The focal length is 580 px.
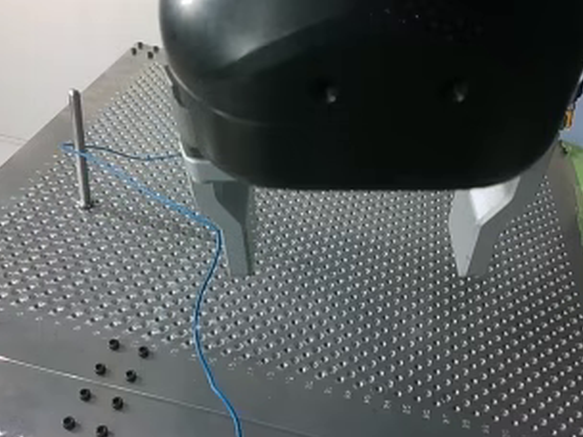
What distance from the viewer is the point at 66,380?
54.7 cm

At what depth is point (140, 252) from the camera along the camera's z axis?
2.269ft

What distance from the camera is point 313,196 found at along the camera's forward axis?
826mm

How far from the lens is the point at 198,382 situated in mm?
564

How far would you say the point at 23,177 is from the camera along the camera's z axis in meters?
0.768

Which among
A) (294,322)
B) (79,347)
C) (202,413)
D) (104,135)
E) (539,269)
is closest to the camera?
(202,413)

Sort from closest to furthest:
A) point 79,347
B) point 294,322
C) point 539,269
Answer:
point 79,347
point 294,322
point 539,269

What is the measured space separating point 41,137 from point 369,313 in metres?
0.526

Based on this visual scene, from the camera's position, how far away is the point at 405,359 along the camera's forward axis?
62.1 cm

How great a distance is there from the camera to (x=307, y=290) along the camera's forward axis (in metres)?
0.681

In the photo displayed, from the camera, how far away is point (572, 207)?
2.950ft

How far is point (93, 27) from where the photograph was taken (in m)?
1.635

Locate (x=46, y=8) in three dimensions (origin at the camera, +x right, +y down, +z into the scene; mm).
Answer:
(-661, -568, 1626)

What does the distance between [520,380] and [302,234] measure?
1.025 feet

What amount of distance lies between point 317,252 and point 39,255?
1.058ft

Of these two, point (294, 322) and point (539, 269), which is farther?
point (539, 269)

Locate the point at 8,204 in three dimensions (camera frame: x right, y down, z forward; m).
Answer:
(-0.343, -0.017, 0.725)

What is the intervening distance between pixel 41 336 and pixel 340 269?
33.9 centimetres

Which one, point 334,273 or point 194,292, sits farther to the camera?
point 334,273

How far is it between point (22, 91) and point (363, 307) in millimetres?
1537

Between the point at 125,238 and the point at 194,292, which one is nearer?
the point at 194,292

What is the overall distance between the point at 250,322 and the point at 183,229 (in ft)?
0.558

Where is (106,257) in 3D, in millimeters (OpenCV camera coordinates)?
(-212, 45, 678)
